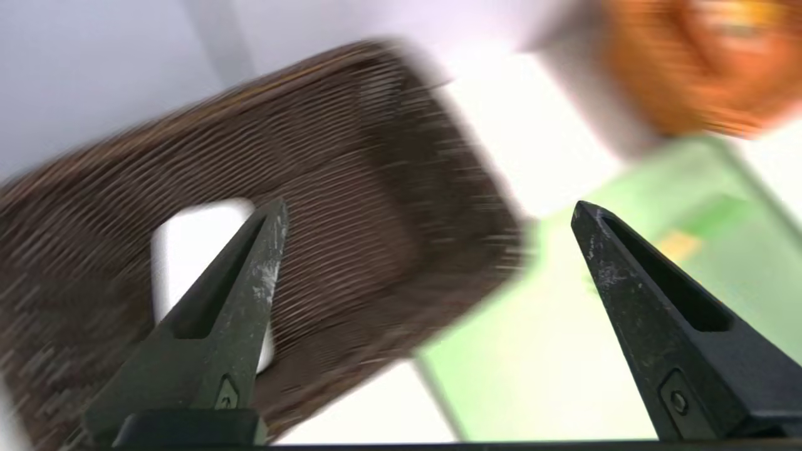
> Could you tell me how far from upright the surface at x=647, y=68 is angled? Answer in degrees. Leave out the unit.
22
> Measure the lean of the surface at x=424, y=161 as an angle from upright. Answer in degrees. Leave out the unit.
15
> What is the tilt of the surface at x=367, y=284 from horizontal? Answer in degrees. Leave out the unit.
1
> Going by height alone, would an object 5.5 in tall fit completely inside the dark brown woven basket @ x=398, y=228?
No.
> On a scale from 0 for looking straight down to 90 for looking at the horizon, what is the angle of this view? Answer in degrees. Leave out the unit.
20
